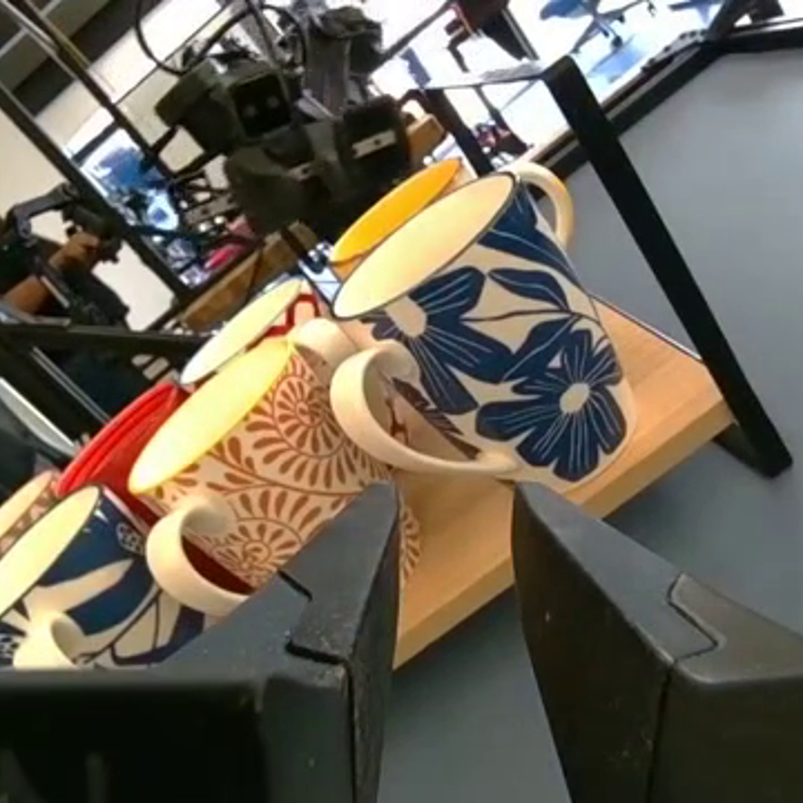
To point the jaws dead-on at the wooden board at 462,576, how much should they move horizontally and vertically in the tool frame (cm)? Move the gripper 1.2 centimeters to the right and 10.7 centimeters down.
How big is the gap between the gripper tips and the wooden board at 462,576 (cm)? 18.1 centimeters, roughly.
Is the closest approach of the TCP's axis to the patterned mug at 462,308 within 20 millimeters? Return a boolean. true
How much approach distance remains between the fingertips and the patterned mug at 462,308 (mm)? Approximately 138 millimeters.
